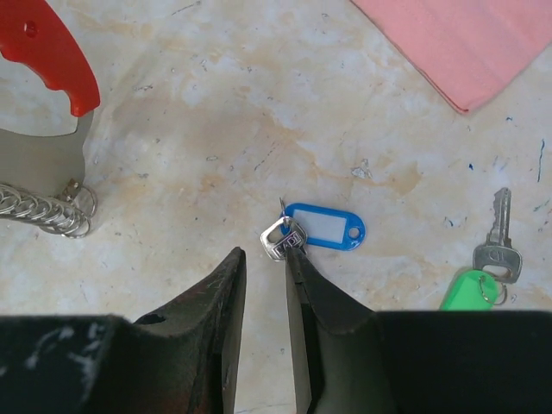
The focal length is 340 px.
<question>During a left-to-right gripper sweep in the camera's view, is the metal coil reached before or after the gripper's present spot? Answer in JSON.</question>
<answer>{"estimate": "before"}</answer>
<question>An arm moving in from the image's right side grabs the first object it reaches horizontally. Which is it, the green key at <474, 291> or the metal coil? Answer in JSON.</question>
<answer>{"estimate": "the green key"}</answer>
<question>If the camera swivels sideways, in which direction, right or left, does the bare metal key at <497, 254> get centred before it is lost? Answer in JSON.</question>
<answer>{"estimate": "right"}</answer>
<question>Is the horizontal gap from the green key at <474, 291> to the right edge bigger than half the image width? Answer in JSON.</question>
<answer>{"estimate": "no"}</answer>
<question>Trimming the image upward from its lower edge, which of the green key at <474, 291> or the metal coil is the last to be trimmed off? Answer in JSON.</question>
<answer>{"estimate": "the metal coil"}</answer>
